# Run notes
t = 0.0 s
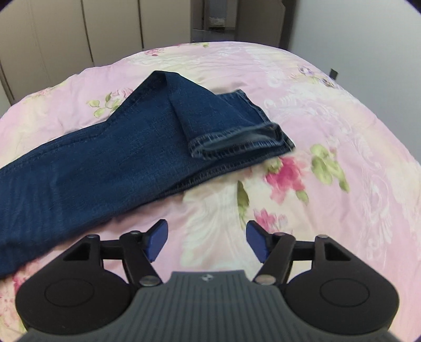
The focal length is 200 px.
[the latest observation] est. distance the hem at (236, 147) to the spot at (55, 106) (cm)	41.6
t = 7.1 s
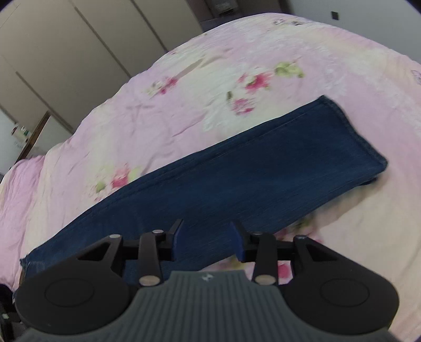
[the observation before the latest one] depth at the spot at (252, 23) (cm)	174.5
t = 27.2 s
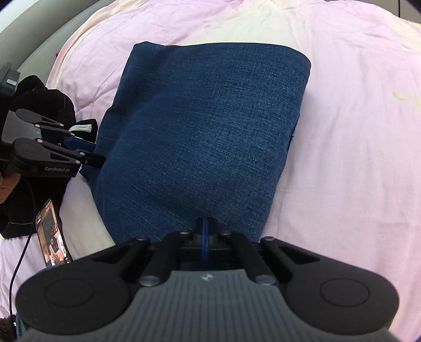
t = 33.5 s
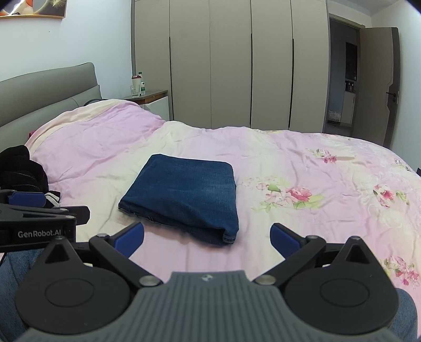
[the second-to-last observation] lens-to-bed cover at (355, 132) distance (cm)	14.5
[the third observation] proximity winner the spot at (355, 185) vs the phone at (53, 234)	spot at (355, 185)
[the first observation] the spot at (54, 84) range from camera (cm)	107.3
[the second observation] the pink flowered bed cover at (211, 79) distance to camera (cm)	49.8
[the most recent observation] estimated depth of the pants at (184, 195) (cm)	44.3
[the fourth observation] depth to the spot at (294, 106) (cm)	181.5
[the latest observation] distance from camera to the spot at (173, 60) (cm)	171.6
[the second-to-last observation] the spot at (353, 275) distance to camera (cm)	5.0
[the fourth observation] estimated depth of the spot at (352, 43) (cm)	274.5
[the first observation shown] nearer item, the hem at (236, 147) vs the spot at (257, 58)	hem at (236, 147)
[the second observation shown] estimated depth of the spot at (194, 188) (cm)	30.9
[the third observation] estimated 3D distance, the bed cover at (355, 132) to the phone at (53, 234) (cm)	40.0
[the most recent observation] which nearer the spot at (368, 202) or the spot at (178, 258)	spot at (178, 258)
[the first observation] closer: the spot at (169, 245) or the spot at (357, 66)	spot at (169, 245)
